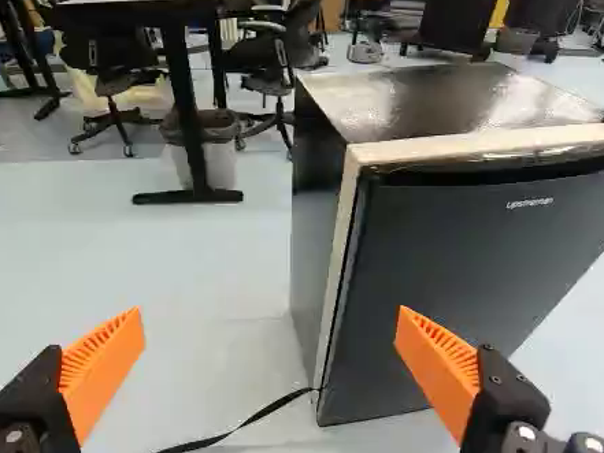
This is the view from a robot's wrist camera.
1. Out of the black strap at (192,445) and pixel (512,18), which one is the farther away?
Pixel (512,18).
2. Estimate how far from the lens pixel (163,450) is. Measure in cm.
Approx. 79.2cm.
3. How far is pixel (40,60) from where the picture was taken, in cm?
Approx. 241.1cm.
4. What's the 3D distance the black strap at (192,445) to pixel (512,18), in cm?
Approx. 497.5cm.
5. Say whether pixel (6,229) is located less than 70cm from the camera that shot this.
No.
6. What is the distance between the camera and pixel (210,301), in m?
Approx. 1.166m.
